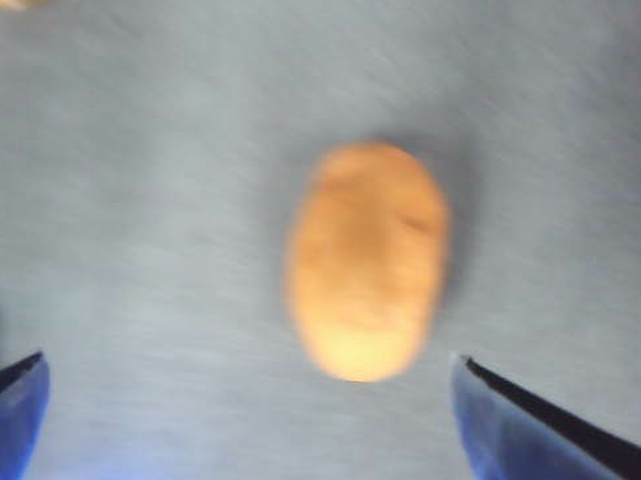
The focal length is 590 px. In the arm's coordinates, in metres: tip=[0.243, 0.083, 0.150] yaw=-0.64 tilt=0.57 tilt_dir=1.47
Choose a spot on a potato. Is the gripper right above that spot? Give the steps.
Potato: pixel (368, 260)
Where the gripper would land: (334, 350)
Gap right in the image ≈ 0.014 m
Gap up in the image ≈ 0.034 m
Image right, in the arm's axes = (cos(yaw), sin(yaw)) = (cos(-0.64), sin(-0.64)) = (0.802, -0.597)
Image up, in the arm's axes = (-sin(yaw), cos(yaw)) = (0.597, 0.802)
Move = gap right × image right + gap up × image up = 0.014 × (0.802, -0.597) + 0.034 × (0.597, 0.802) = (0.032, 0.019) m
Target = tip + move = (0.243, 0.083) + (0.032, 0.019) = (0.275, 0.102) m
Distance to move = √(0.032² + 0.019²) = 0.037 m
Lined up (within 0.02 m)? 0.037 ≥ 0.02, so no
